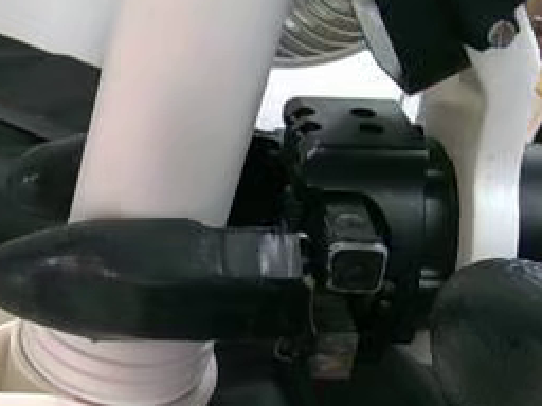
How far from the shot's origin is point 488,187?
0.190 m

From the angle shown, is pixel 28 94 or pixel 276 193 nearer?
pixel 276 193

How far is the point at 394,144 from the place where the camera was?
0.194m

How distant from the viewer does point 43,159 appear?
8.22 inches

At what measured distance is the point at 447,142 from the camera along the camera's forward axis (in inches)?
7.72

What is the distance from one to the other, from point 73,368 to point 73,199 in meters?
0.047

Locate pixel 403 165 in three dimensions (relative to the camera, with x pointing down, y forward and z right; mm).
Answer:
(-8, 192, 28)

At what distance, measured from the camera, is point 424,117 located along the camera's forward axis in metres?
0.204

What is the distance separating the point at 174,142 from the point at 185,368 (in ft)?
0.169

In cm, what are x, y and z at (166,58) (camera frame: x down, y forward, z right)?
(-2.9, 16.9, -2.1)

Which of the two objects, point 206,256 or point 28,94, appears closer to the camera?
point 206,256

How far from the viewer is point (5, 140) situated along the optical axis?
30.2 cm

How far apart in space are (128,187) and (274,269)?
36 millimetres

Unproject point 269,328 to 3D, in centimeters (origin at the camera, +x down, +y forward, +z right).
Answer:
(2.6, 17.3, -0.1)

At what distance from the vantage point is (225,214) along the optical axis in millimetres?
190

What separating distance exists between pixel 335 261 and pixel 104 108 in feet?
0.189

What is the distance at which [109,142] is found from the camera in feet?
0.583

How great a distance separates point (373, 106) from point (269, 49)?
0.150 feet

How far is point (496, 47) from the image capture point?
0.600 feet
